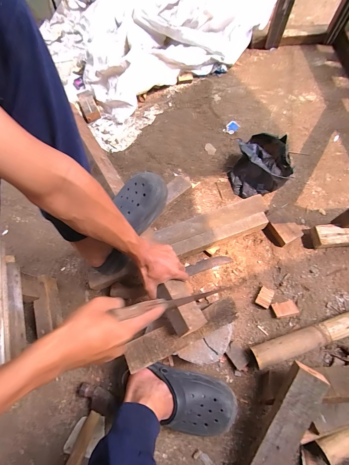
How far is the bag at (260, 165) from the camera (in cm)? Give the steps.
Endpoints: (261, 132), (261, 195)
Physical size ≈ 19.9 cm
Apparent size = 195 − 132 = 63 px
Focal length ≈ 230 px
Distance = focal length × physical size / apparent size = 230 × 19.9 / 63 = 72.7 cm
